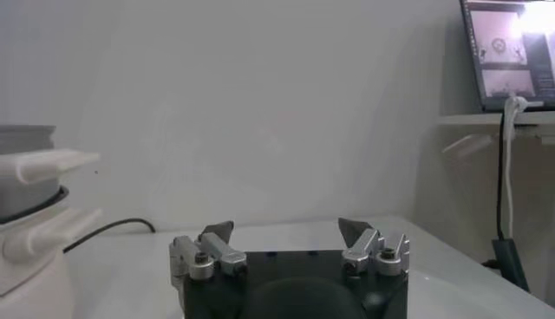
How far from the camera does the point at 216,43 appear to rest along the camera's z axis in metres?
0.548

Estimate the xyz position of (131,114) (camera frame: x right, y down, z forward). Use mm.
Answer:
(-281, -94, 540)

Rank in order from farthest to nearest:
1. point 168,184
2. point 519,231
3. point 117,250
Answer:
point 519,231 > point 168,184 > point 117,250

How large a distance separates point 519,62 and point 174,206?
78.2 cm

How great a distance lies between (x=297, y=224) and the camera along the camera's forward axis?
609mm

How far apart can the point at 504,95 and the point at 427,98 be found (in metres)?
0.142

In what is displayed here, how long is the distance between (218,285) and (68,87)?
1.808 ft

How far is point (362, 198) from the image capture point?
0.655m

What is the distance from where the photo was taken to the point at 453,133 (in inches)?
26.26

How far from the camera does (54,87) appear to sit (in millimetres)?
506

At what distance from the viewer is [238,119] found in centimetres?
57.9

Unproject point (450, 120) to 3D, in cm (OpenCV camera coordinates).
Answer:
(35.7, -9.3, 59.2)

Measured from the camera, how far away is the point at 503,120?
1.655ft

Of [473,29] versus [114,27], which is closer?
[114,27]

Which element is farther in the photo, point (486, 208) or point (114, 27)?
point (486, 208)

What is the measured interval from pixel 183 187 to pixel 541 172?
2.608 ft

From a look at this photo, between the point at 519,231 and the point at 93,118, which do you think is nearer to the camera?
the point at 93,118

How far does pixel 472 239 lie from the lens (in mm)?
721

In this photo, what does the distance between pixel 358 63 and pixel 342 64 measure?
3.6 centimetres

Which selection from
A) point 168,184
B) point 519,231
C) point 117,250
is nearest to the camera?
point 117,250

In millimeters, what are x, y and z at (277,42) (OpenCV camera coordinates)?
(-3, -244, 571)

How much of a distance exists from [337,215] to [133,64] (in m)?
0.517
